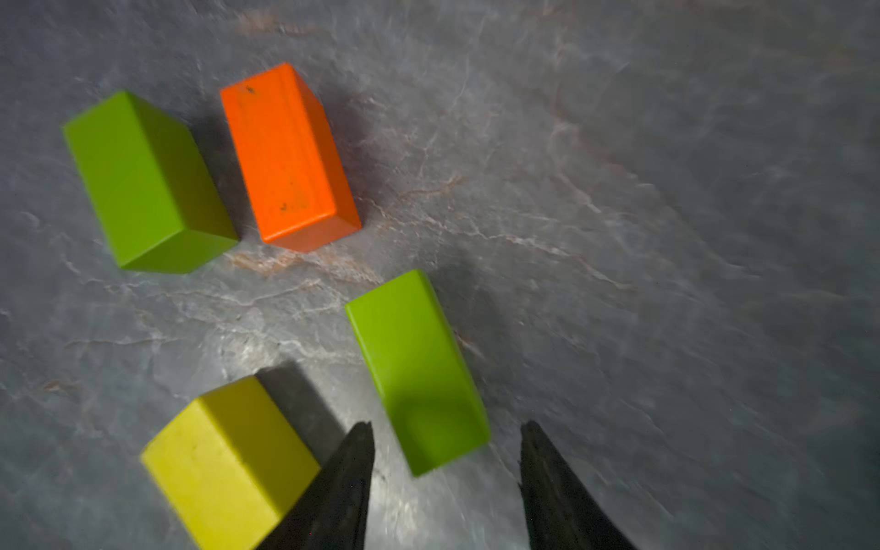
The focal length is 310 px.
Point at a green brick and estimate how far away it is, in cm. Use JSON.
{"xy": [415, 361], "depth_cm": 10.6}
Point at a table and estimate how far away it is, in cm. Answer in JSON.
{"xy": [667, 238], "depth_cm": 13.3}
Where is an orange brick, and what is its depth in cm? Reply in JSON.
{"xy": [285, 156], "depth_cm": 11.3}
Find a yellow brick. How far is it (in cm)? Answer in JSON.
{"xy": [224, 461], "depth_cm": 10.8}
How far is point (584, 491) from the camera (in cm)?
6.8
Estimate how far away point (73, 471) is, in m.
0.138
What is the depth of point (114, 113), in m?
0.118
